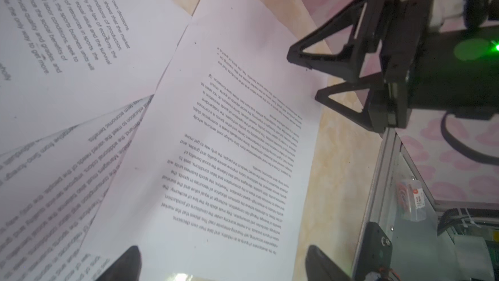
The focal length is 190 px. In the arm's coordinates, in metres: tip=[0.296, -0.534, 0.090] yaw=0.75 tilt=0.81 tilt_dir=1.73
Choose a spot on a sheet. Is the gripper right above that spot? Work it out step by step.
Sheet: at (66, 44)
Where the gripper would land: (174, 228)
Offset right in the image: about -0.083 m
Offset up in the image: about 0.125 m
Image right, in the arm's axes = (cos(yaw), sin(yaw)) = (cos(0.75), sin(0.75)) = (0.732, 0.682)
Image up, in the arm's axes = (-sin(yaw), cos(yaw)) = (-0.682, 0.732)
Move = offset right * image right + offset up * image up = -0.083 * (0.732, 0.682) + 0.125 * (-0.682, 0.732) = (-0.146, 0.035) m
New position = tip + move = (0.296, -0.534) + (-0.146, 0.035) = (0.150, -0.499) m
Length of the move = sqrt((-0.146)^2 + 0.035^2) = 0.150 m
Lined up (within 0.02 m)? 0.150 >= 0.02, so no
